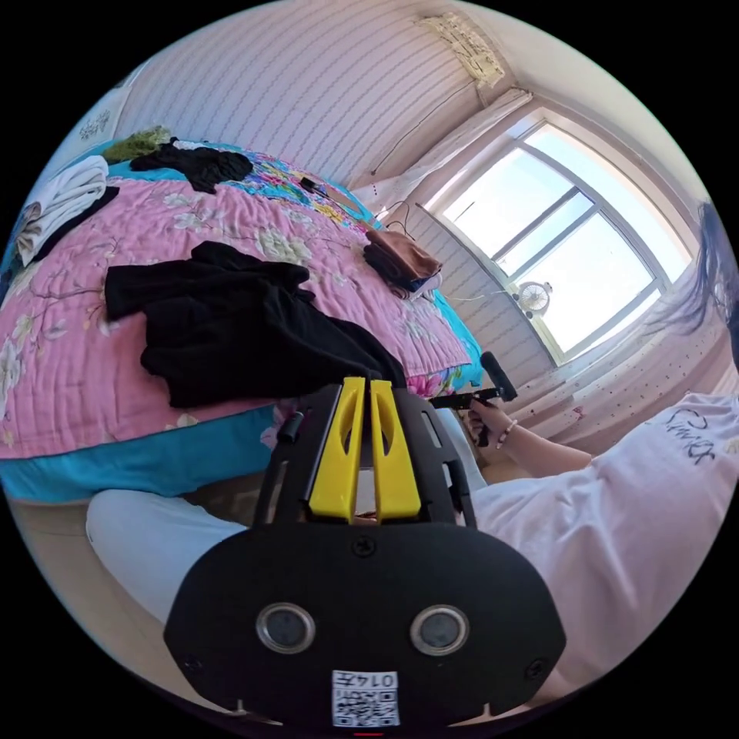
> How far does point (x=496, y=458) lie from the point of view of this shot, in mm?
1766 mm
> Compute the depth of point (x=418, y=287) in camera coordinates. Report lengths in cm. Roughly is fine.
87 cm
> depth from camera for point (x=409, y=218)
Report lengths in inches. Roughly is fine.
79 in
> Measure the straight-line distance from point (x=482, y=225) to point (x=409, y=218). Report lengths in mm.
792 mm
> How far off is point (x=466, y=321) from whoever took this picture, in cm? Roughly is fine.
184 cm
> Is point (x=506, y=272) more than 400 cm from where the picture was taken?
no
